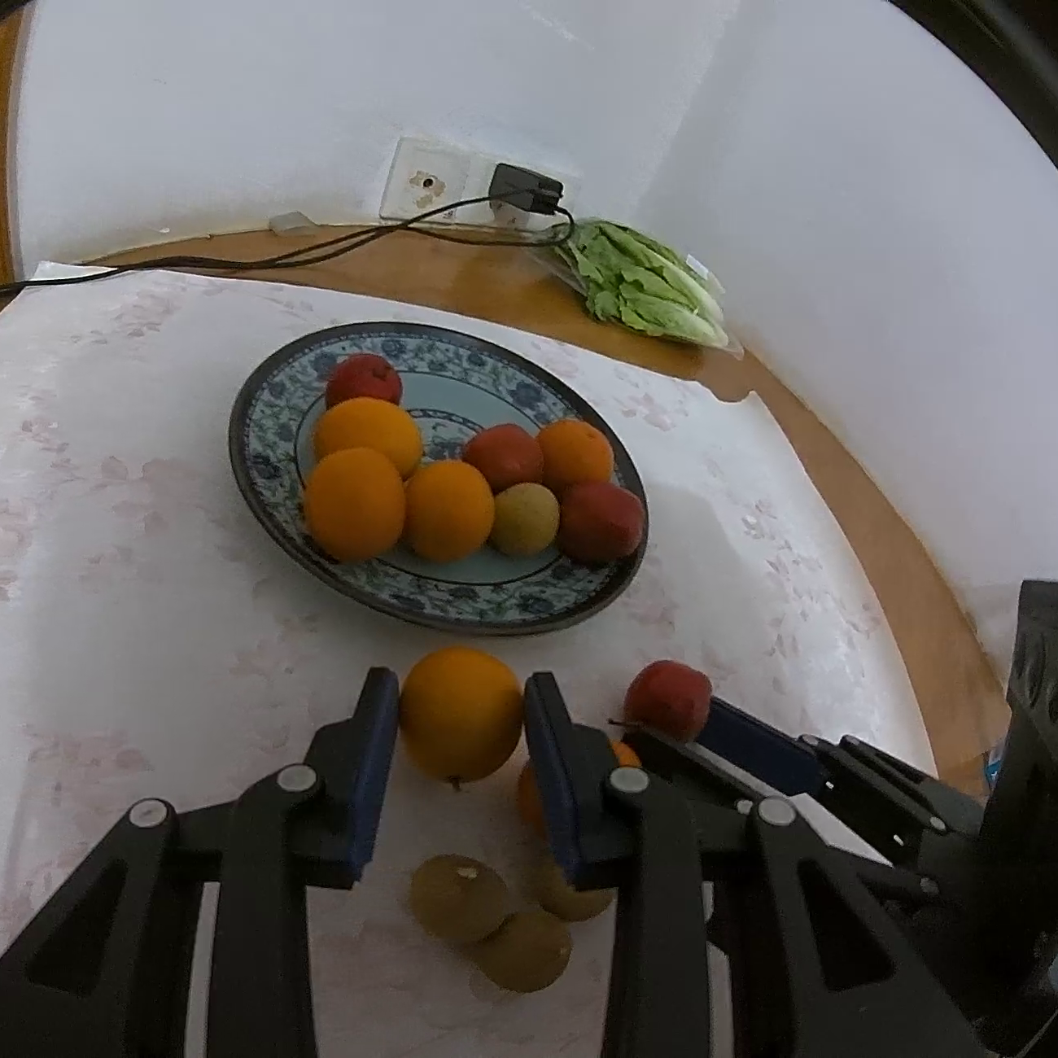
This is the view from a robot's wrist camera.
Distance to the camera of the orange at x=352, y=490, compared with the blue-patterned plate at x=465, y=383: closer.
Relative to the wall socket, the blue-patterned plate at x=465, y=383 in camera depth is closer.
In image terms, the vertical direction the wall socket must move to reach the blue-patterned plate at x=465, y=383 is down.
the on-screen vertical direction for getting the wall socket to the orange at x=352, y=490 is down
